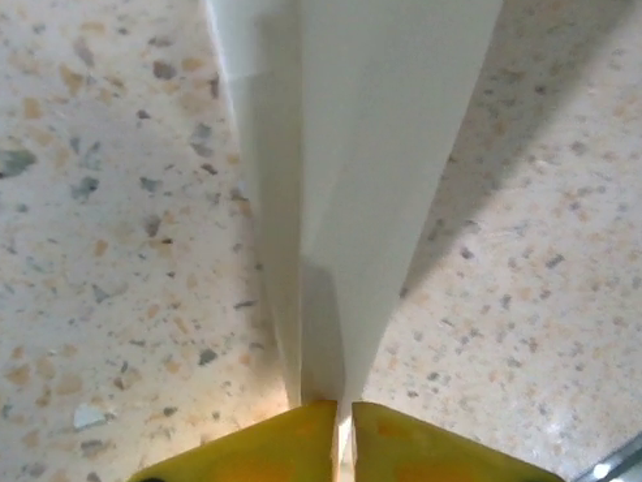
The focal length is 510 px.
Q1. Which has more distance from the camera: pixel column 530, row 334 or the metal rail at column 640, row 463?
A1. metal rail at column 640, row 463

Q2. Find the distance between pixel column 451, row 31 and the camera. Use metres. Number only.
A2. 0.085

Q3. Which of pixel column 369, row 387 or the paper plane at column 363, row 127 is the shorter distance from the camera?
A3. paper plane at column 363, row 127

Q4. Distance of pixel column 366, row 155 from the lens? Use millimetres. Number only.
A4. 85

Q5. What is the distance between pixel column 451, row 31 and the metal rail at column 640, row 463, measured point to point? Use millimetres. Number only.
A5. 219

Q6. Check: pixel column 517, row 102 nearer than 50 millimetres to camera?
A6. no

